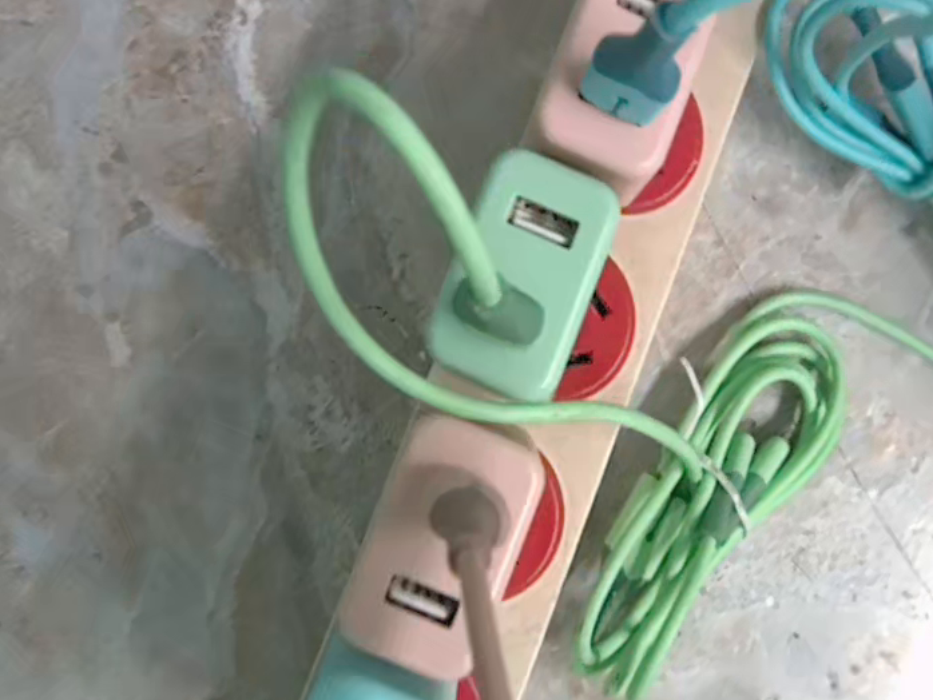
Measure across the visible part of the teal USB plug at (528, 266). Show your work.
Physical size ≈ 4.0 cm
Opposite edges: (481, 385), (567, 168)
Size in pixels = √((567 − 481)² + (385 − 168)²) = 233 px
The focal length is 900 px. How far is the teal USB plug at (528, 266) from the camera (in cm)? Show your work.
Depth = focal length × physical size ÷ size in pixels = 900 × 4.0 ÷ 233 = 15.5 cm
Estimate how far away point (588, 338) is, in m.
0.206
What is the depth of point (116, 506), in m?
0.221
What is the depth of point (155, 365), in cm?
22.5
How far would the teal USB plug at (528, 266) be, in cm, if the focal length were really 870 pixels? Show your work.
Depth = focal length × physical size ÷ size in pixels = 870 × 4.0 ÷ 233 = 14.9 cm
